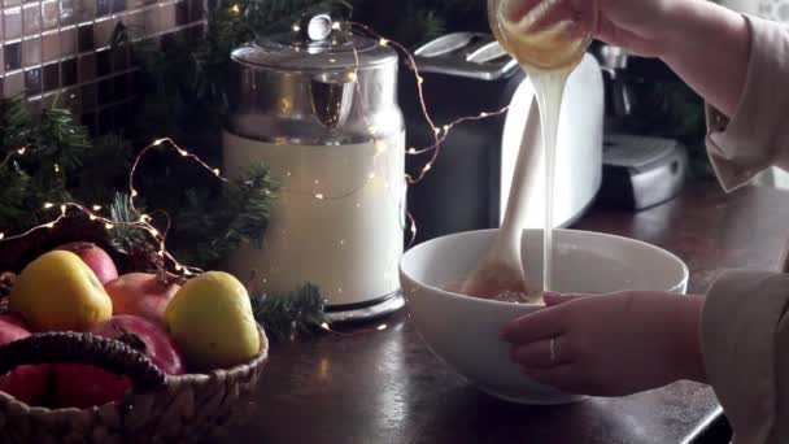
### For my lab report, what is the width of the ceramic canister at (322,160)?
Options: 0.70 meters | 0.16 meters | 0.26 meters | 0.43 meters
0.16 meters

### Size comparison between the metal lid of canister at (314,49) and the white ceramic bowl, please. Which is bigger?
Options: the metal lid of canister | the white ceramic bowl
the white ceramic bowl

### how long the ceramic canister at (322,160) is?
Options: 0.52 meters | 0.07 meters | 0.26 meters | 0.13 meters
0.26 meters

### Please report the distance between the lens and the ceramic canister at (322,160).
Options: 0.87 meters | 1.82 meters
1.82 meters

### How much distance lies between the ceramic canister at (322,160) and the white ceramic bowl at (485,318), point to point?
Options: 0.26 meters | 0.13 meters
0.26 meters

